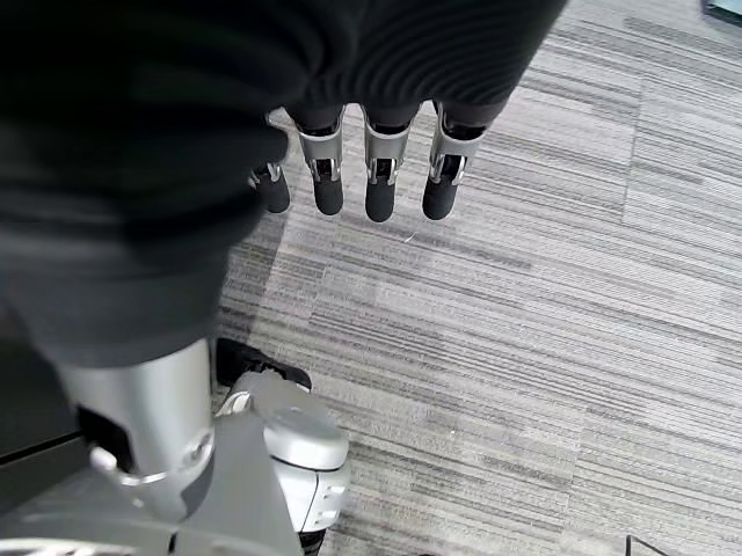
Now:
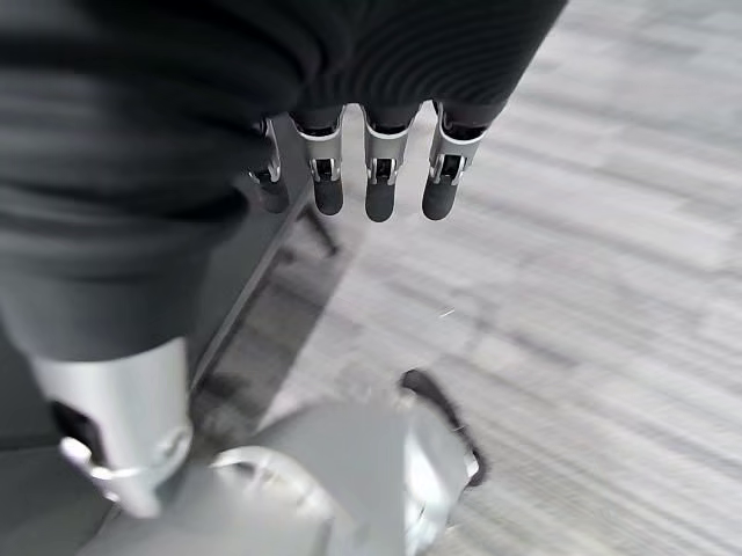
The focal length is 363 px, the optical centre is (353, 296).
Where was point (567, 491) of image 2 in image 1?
[537, 388]
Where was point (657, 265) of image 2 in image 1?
[577, 167]
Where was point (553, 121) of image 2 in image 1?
hidden
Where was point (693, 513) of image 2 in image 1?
[639, 378]
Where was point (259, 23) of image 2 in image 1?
on the gripper
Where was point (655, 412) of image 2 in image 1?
[595, 300]
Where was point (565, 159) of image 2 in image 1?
hidden
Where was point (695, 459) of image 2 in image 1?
[632, 332]
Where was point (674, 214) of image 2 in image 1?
[583, 118]
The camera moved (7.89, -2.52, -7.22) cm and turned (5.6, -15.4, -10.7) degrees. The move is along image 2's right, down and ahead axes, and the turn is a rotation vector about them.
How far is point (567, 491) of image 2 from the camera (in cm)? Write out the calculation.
In image 1: (537, 388)
Lens distortion: small
Without the rotation = (537, 388) rotated by (-5.6, 15.4, 10.7) degrees = (662, 502)
Disparity in x = 662 - 567 = 95 px
Pixels from centre = 662 - 353 = 309 px
Depth = (focal length * move right - pixels from centre * move ahead) / disparity = (363 * 7.89 - 309 * (-7.22)) / 95 = (2864.07 - (-2230.98)) / 95 = 5095.05 / 95 = 53.6 cm
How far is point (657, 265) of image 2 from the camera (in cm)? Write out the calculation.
In image 1: (577, 167)
Lens distortion: small
Without the rotation = (577, 167) rotated by (-5.6, 15.4, 10.7) degrees = (757, 242)
Disparity in x = 757 - 657 = 100 px
Pixels from centre = 757 - 353 = 404 px
Depth = (focal length * move right - pixels from centre * move ahead) / disparity = (363 * 7.89 - 404 * (-7.22)) / 100 = (2864.07 - (-2916.88)) / 100 = 5780.95 / 100 = 57.8 cm
